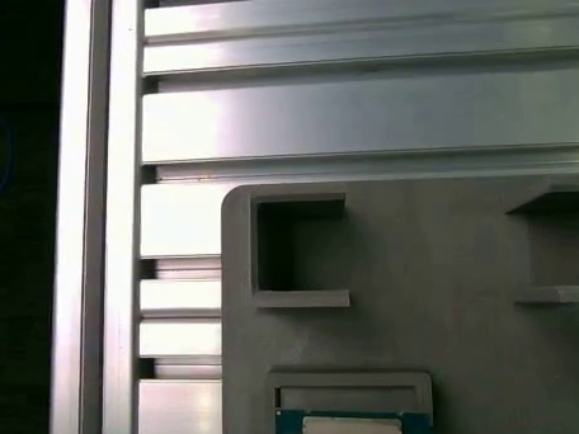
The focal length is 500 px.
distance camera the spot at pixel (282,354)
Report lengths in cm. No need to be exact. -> 19 cm.
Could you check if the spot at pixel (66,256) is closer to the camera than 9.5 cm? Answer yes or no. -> No.
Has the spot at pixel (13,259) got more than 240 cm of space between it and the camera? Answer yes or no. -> No.
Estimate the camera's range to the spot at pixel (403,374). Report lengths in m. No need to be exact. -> 0.17 m.
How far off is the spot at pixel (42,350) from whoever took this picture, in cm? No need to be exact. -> 104 cm.
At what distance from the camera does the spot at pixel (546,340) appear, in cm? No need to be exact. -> 18 cm.
